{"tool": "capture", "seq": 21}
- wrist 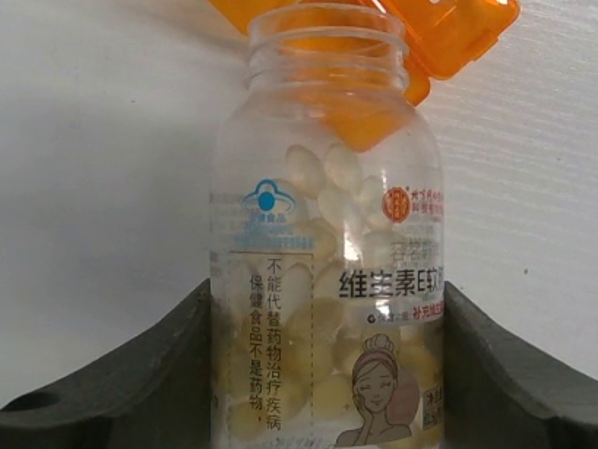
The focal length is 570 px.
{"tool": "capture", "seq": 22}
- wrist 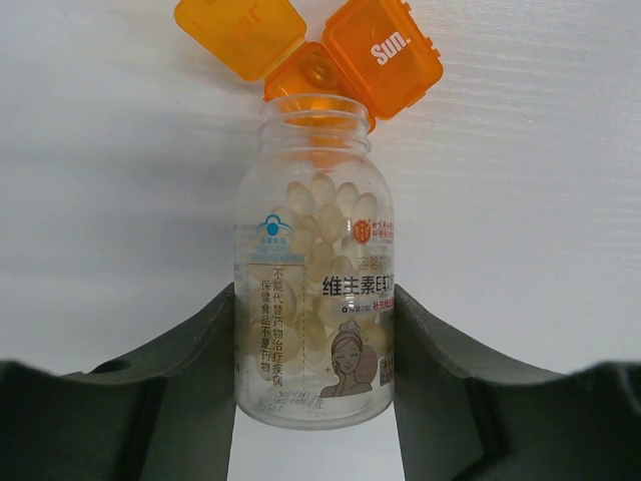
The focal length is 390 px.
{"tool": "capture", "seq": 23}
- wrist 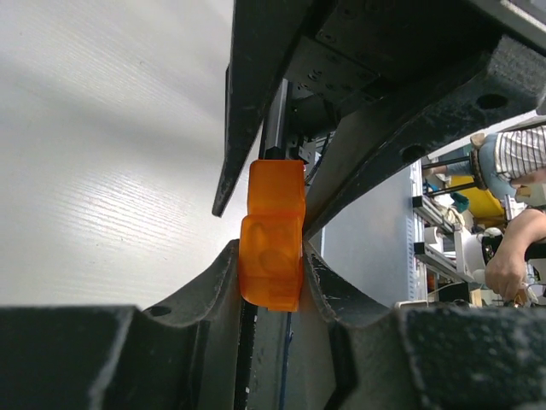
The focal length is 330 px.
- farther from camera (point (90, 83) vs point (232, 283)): Point (90, 83)
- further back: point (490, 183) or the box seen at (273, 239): Point (490, 183)
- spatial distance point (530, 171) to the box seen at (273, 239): 275.6 cm
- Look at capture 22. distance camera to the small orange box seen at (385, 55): 13.4 cm
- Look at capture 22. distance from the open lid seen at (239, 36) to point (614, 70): 14.4 cm
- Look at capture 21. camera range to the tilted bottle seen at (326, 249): 10.8 cm
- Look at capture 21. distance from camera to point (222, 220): 11.9 cm
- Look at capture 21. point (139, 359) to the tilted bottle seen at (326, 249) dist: 3.8 cm
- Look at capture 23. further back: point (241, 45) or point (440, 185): Point (440, 185)
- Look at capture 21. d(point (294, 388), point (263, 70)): 6.5 cm
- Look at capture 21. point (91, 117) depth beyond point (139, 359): 8.5 cm
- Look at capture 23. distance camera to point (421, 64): 11.5 cm
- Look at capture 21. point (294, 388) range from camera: 10.6 cm
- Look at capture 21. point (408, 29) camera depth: 14.6 cm
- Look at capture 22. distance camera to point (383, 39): 13.2 cm
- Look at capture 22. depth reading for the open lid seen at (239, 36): 11.9 cm
